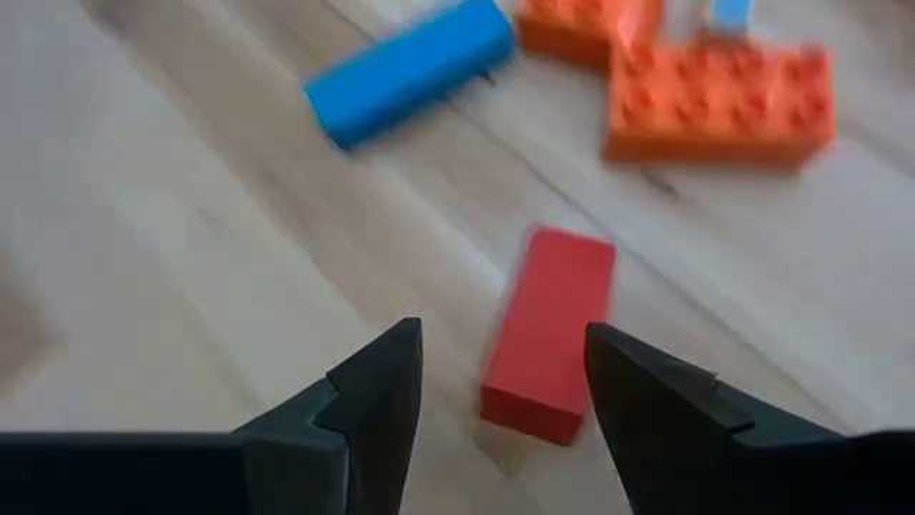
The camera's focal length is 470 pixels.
> For someone opposite the camera, to bring the orange studded cube at (712, 105) closer to the long red block at (535, 395), should I say move it to your left or right?
Right
> If the orange studded cube at (712, 105) rolls and bumps the long red block at (535, 395), does the long red block at (535, 395) get pushed right or left as the camera sees it?
Left
